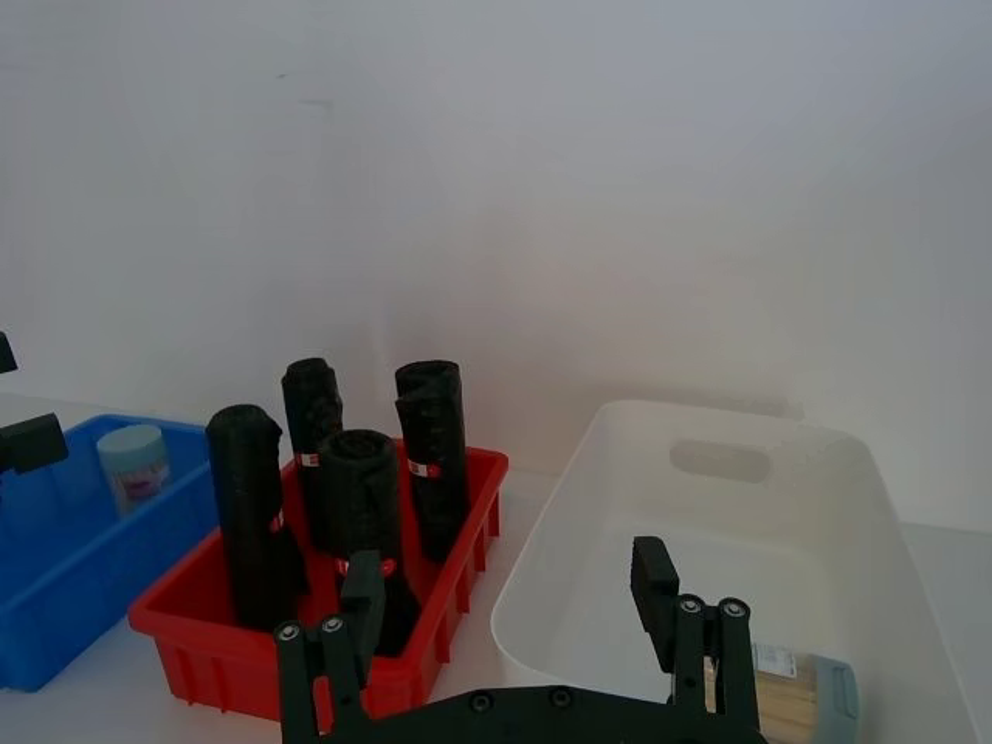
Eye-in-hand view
wondering how long the black roll located at (428, 386) is
Give it in m. -> 0.160 meters
Do you know how wide the black roll located at (428, 386) is, in m? -> 0.042 meters
At what distance from the camera does the black roll located at (428, 386) appear, in m? -> 0.431 meters
